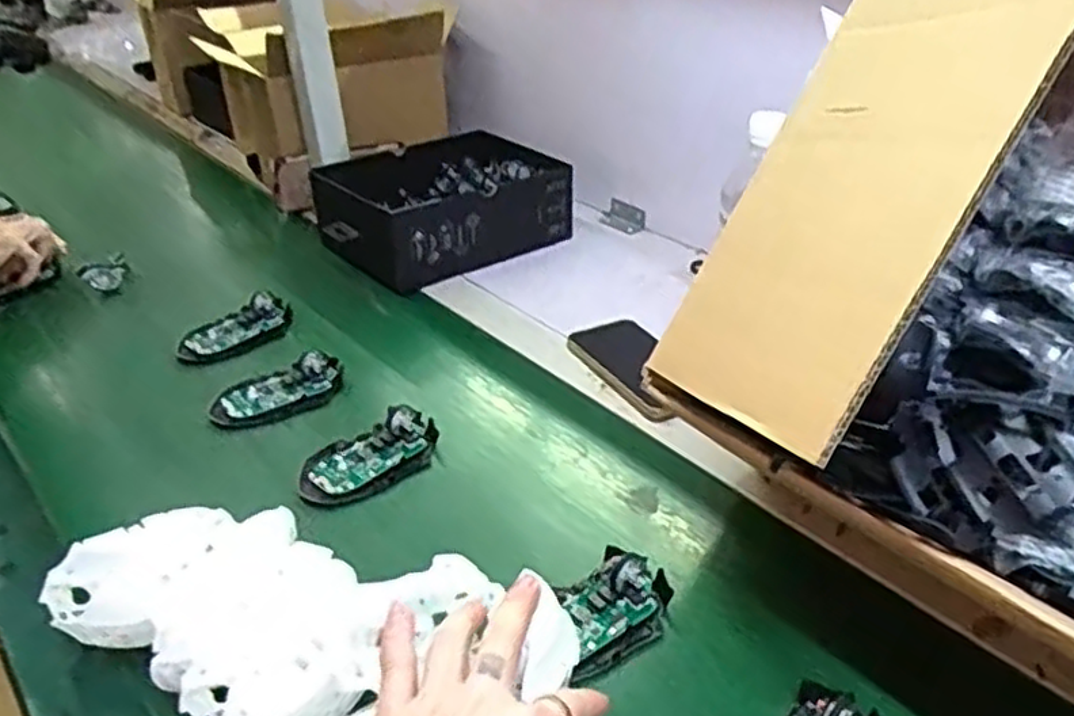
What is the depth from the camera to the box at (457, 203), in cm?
103.0
